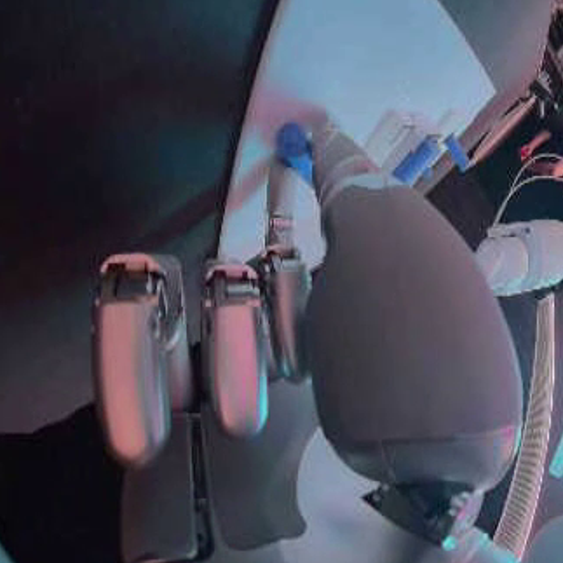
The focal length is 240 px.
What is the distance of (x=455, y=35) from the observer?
0.291ft

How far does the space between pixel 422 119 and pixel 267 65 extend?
15.5cm

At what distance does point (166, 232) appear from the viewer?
0.13 m

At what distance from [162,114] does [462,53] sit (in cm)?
20.4

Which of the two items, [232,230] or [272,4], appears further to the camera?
[232,230]

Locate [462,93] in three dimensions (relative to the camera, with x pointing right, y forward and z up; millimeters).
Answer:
(186, 160, 153)

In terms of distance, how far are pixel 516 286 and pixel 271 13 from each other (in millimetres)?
474

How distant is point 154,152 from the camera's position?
0.08 meters

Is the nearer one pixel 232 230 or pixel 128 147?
pixel 128 147

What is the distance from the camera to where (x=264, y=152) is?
11.2 cm

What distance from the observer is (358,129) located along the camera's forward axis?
13.5 cm

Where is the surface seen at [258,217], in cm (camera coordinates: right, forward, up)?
(-1.6, 16.2, 3.6)

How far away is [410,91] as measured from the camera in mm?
122

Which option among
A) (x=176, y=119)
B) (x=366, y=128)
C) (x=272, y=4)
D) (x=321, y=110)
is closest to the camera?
(x=272, y=4)

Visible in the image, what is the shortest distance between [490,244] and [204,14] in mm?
485

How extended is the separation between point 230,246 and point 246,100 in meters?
0.10

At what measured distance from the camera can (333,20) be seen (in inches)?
2.53

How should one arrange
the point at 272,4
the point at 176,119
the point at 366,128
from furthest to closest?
the point at 366,128 > the point at 176,119 > the point at 272,4

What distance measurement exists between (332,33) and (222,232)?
11.5 centimetres

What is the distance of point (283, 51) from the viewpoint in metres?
0.07

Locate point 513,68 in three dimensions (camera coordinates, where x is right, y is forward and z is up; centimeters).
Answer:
(34.3, 17.2, 24.6)

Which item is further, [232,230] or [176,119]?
[232,230]

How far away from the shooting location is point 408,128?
13.6 centimetres
